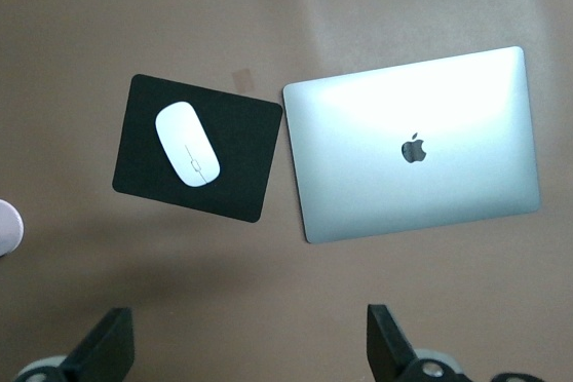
depth to the laptop: 0.505 meters
the laptop - width: 0.208 meters
the laptop real-world length: 0.302 meters
